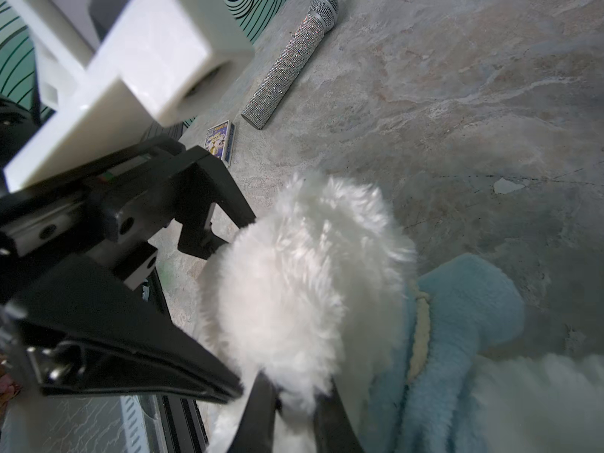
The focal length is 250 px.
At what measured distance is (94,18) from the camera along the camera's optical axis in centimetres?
6.2

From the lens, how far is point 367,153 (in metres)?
0.318

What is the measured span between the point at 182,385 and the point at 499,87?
1.170 ft

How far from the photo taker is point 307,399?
0.229 feet

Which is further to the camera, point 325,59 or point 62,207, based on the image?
point 325,59

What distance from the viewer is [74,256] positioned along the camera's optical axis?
0.267 feet

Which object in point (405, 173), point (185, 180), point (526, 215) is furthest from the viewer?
point (405, 173)

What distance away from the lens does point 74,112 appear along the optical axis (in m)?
0.071

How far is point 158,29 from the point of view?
60 millimetres

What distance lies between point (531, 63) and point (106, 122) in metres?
0.364

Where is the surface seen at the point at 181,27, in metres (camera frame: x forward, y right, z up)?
(0.060, -0.029, 0.045)

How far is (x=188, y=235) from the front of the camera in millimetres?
156

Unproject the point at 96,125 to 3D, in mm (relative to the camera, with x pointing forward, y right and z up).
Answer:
(81, -68, 31)

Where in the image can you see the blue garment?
(461,325)

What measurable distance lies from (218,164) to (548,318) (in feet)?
0.833

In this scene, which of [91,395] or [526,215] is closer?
[91,395]

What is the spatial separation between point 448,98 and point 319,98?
0.177 metres

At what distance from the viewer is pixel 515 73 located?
0.264m
